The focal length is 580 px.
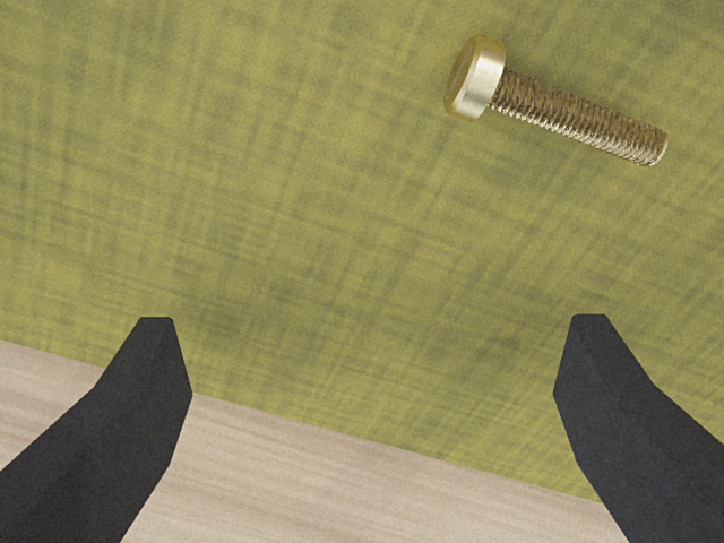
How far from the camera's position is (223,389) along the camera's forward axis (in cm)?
13.1

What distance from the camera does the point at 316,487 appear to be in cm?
15.6

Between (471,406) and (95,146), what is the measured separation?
0.094 meters

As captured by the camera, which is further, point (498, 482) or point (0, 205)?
point (498, 482)

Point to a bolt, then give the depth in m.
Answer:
(544, 105), 0.082 m

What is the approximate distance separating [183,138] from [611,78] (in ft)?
0.221

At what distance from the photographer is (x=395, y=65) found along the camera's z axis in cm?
8.7

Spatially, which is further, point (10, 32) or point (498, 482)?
point (498, 482)

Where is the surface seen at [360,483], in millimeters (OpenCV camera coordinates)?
(0, 57, 154)

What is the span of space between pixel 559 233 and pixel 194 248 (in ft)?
0.219

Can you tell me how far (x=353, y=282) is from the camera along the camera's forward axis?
0.111m

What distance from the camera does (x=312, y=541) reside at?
173mm

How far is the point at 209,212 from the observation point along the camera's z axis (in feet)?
0.337

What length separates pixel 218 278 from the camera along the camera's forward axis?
11.2 cm

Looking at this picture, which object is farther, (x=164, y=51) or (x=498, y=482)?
(x=498, y=482)

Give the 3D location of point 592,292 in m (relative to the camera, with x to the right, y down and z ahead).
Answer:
(0.044, 0.004, 0.111)

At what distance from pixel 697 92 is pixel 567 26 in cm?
2.4

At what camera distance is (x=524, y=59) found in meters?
0.086
